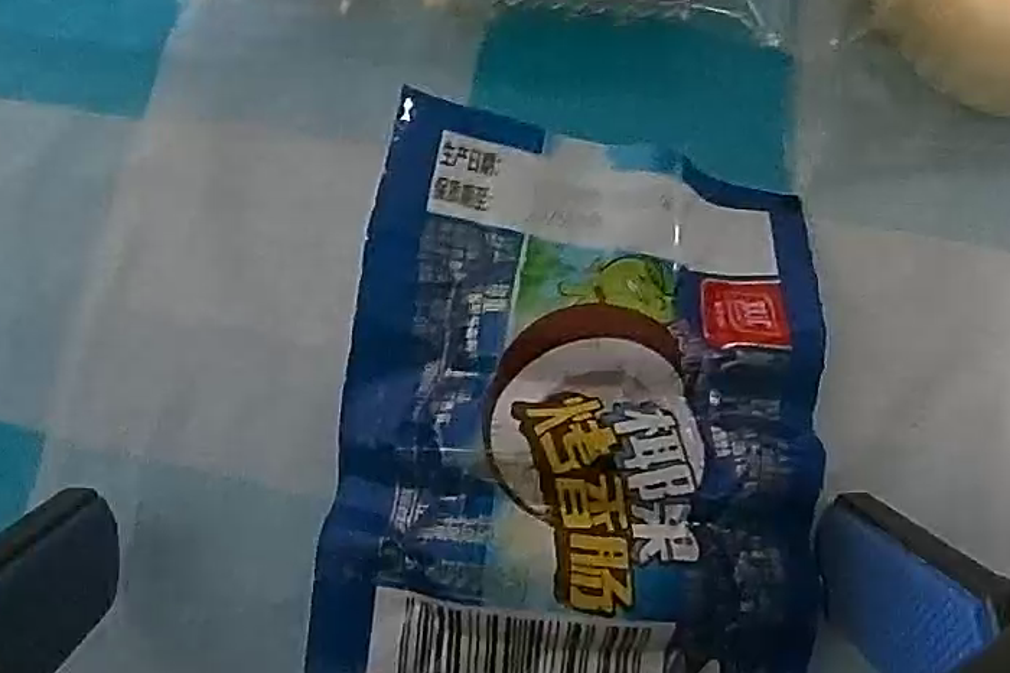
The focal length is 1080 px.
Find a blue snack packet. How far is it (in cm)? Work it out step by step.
Pixel: (566, 535)
Edges: (341, 411), (820, 486)
Apparent span = √((820 - 341)² + (486 - 411)²) = 485 px
Actual span ≈ 6.8 cm
Depth = focal length × actual span / apparent span = 1080 × 6.8 / 485 = 15.1 cm
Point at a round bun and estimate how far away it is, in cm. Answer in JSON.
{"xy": [999, 45], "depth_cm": 14.8}
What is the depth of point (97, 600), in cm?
12.9
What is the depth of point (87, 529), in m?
0.127
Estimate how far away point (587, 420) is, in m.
0.142
